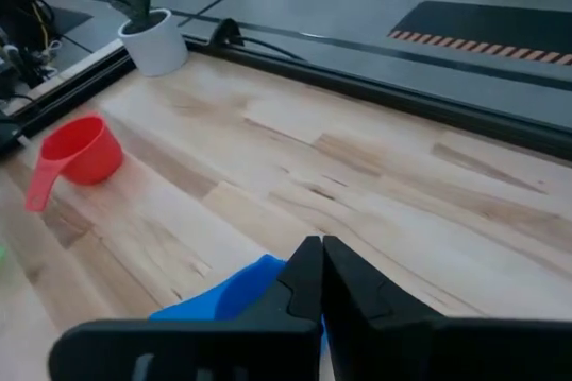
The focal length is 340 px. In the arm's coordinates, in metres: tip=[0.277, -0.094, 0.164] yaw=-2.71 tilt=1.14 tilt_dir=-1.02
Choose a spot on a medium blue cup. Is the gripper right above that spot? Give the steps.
Medium blue cup: pixel (225, 299)
Spot straight below the gripper: below the picture
Gap right in the picture ≈ -0.088 m
Gap up in the picture ≈ 0.054 m
Picture right, in the arm's axes = (cos(yaw), sin(yaw)) = (cos(-2.71), sin(-2.71)) = (-0.908, -0.418)
Picture up, in the arm's axes = (-sin(yaw), cos(yaw)) = (0.418, -0.908)
Move = gap right × picture right + gap up × picture up = -0.088 × (-0.908, -0.418) + 0.054 × (0.418, -0.908) = (0.102, -0.012) m
Target = tip + move = (0.277, -0.094) + (0.102, -0.012) = (0.379, -0.106) m
Distance to move = √(0.102² + (-0.012)²) = 0.103 m
Lined up (within 0.02 m)? 0.103 ≥ 0.02, so no
